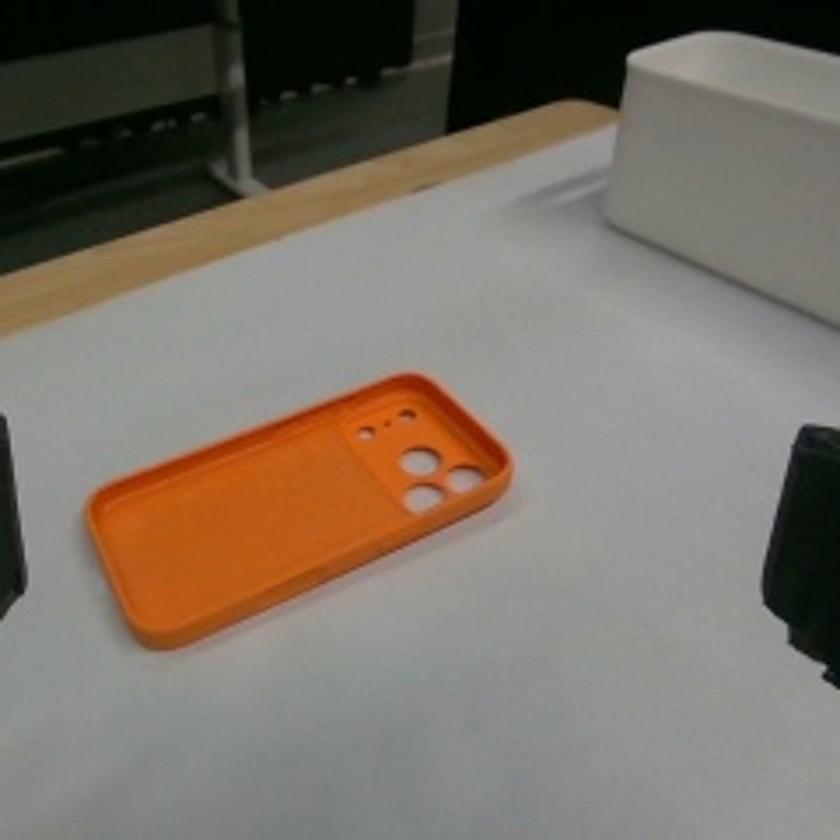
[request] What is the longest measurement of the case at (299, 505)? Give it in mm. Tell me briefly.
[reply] 153 millimetres, roughly.
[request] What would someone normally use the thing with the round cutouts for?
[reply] Protecting a phone
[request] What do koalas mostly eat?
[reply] Koalas mostly eat eucalyptus leaves.
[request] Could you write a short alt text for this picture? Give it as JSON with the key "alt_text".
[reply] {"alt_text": "An orange phone case lying on a white-covered table near a white container."}
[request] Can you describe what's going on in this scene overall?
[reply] An orange phone case lies open side up on a white surface with a wooden edge, with a white open-topped container at the upper right. Dark gripper fingers show at the left and right edges, and the background is dim with a pale metal leg standing on the floor.
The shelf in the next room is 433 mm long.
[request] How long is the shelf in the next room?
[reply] The shelf in the next room is 433 mm long.
